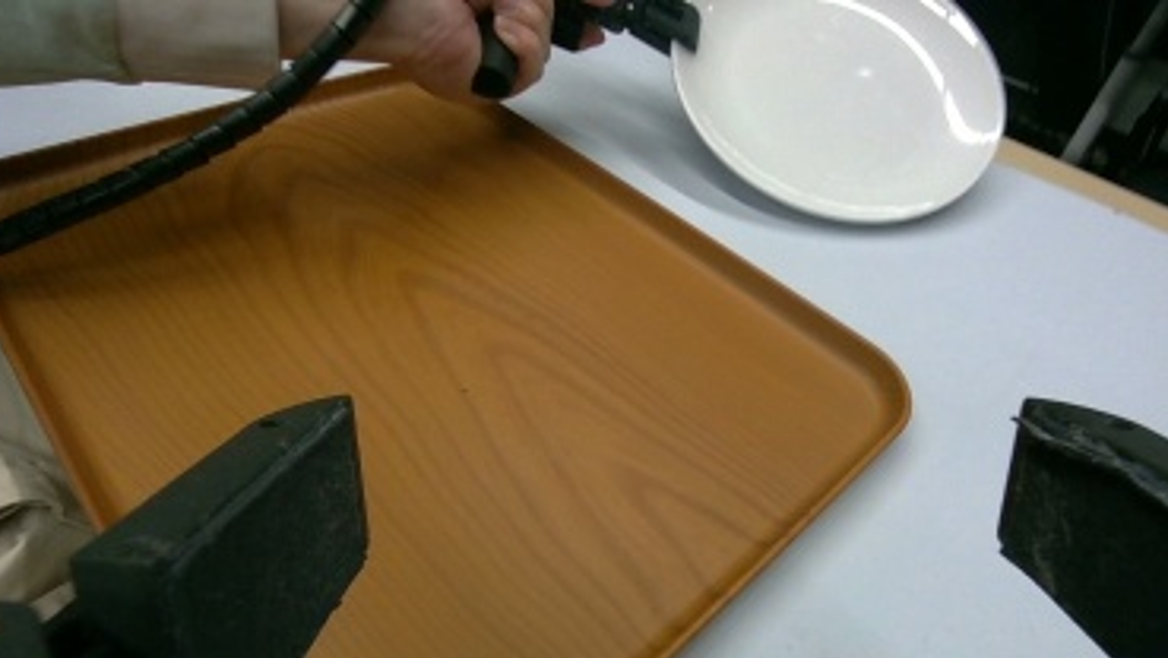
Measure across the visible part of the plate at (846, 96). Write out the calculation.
Actual span ≈ 19.3 cm
Edge pixels: (685, 112), (1004, 112)
Apparent span = 1004 − 685 = 319 px
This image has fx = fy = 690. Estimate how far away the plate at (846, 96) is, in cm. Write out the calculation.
Depth = focal length × actual span / apparent span = 690 × 19.3 / 319 = 41.7 cm
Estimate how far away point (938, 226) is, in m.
0.389
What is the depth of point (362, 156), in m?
0.377
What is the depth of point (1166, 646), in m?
0.068
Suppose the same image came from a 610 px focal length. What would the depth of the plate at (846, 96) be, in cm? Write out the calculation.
Depth = focal length × actual span / apparent span = 610 × 19.3 / 319 = 36.9 cm
